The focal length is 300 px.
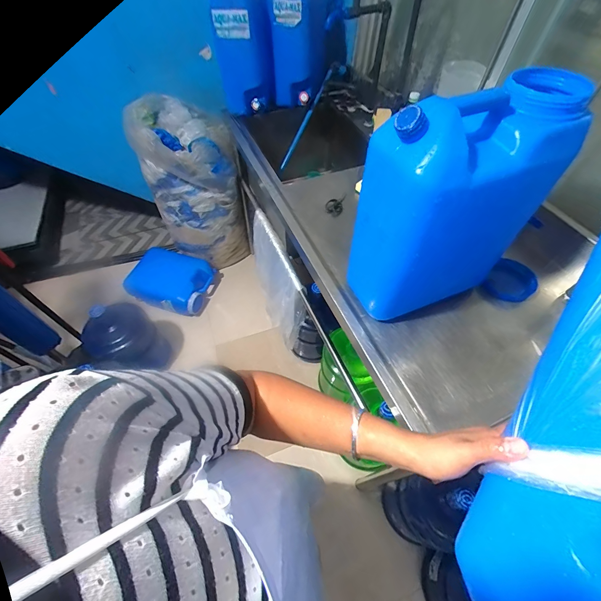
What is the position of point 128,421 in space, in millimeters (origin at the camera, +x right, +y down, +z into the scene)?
(-116, 82, 204)

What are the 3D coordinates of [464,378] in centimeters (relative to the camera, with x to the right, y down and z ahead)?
(34.2, 16.3, 62.8)

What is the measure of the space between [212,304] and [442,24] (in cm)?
166.4

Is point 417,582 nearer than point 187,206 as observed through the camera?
Yes

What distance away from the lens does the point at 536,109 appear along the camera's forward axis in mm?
450

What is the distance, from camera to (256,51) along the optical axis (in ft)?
3.966

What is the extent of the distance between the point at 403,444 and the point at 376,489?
1.132 m

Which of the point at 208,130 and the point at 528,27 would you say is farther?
the point at 208,130

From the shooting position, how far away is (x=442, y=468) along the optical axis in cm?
28.4

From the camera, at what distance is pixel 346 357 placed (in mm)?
1215

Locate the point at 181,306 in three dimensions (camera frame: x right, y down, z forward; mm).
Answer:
(-667, 33, 1692)

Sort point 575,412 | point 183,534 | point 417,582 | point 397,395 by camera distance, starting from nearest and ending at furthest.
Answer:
1. point 183,534
2. point 575,412
3. point 397,395
4. point 417,582

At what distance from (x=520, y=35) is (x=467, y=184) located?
760 millimetres

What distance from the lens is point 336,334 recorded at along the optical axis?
4.149 ft

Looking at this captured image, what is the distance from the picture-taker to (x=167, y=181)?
1.537 metres

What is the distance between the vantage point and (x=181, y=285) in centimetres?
178.7

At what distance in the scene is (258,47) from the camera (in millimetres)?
1198

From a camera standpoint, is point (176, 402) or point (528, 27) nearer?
point (176, 402)

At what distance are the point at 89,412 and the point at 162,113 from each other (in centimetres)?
177.5

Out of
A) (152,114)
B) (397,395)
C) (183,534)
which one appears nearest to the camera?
(183,534)

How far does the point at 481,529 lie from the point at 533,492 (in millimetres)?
66

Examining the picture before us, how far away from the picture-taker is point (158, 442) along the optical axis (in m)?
0.212

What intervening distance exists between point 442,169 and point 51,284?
7.449 feet
